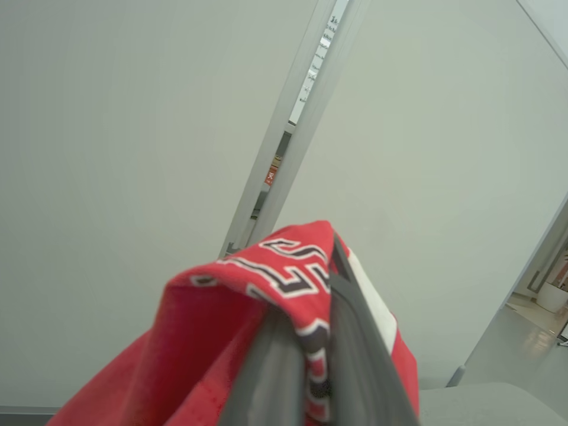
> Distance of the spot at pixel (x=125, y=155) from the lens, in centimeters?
Around 48.0 centimeters.
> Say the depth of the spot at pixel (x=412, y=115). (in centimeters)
62.7 centimeters.
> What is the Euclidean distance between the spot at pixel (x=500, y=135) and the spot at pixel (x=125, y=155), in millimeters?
I get 882 millimeters.
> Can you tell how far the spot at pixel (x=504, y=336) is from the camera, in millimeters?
The spot at pixel (x=504, y=336) sits about 2422 millimeters away.
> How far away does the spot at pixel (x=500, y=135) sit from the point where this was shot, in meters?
Maybe 0.729 meters.
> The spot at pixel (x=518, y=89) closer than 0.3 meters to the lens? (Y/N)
N.
